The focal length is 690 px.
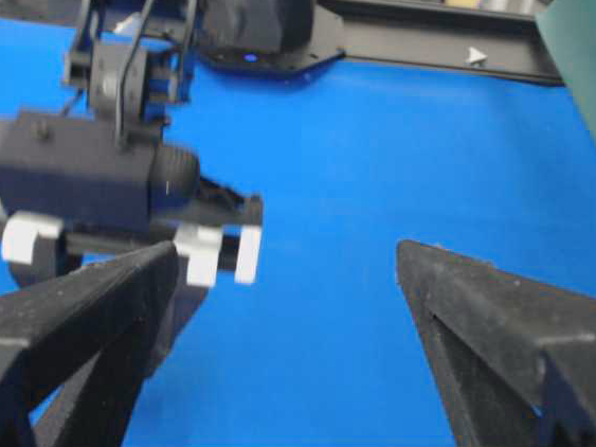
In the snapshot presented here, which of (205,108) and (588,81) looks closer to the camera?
(205,108)

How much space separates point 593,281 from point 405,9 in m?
0.446

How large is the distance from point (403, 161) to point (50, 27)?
410 millimetres

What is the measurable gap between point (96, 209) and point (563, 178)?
0.502 m

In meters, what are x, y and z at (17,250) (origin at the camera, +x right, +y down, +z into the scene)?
(-0.125, 0.012, 0.306)

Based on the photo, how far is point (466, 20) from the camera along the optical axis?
34.25 inches

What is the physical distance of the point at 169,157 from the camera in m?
0.293

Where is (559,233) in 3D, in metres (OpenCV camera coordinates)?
(0.229, 0.009, 0.602)

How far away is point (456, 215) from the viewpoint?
0.604 meters

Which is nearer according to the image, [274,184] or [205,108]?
[274,184]

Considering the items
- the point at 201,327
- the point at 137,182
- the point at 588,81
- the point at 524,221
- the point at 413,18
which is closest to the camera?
the point at 137,182

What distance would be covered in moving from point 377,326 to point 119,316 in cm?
40.0

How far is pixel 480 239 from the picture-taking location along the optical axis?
58.5cm

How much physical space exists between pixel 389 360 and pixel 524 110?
14.89 inches

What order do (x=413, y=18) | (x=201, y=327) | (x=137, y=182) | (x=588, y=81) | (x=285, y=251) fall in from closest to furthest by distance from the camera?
(x=137, y=182) < (x=201, y=327) < (x=285, y=251) < (x=588, y=81) < (x=413, y=18)

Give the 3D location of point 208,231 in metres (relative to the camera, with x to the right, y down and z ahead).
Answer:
(-0.043, 0.004, 0.327)

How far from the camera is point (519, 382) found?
0.094m

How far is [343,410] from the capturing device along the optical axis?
17.70 inches

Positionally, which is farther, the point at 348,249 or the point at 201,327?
the point at 348,249

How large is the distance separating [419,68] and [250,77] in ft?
0.634

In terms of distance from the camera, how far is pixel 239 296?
507 mm

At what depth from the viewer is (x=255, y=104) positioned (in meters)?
0.689

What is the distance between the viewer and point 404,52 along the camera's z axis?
31.27 inches
